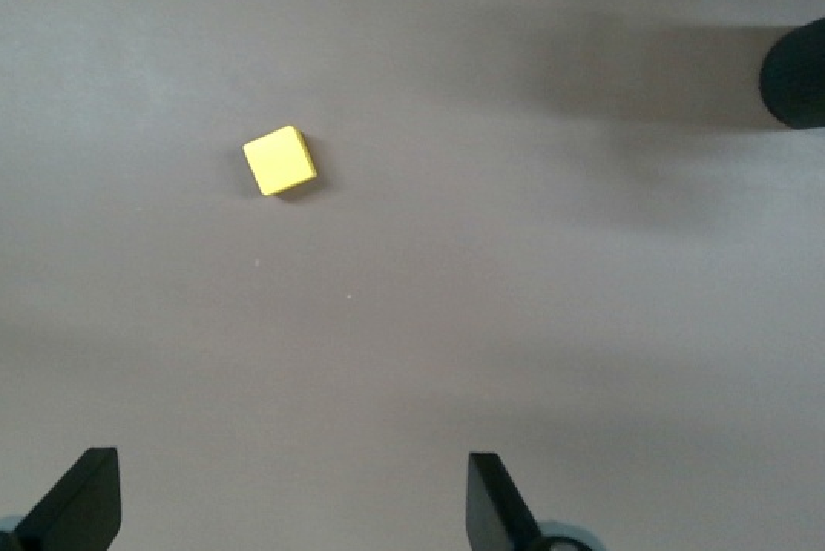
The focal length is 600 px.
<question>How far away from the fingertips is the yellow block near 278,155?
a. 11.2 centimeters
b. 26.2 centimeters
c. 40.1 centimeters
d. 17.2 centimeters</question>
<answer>c</answer>
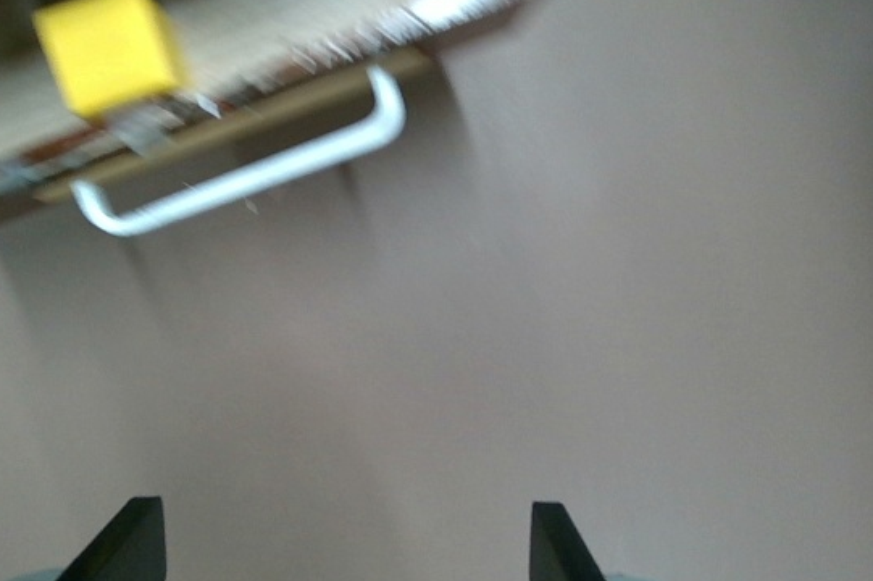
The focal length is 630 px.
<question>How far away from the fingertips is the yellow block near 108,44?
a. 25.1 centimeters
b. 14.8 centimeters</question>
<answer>a</answer>
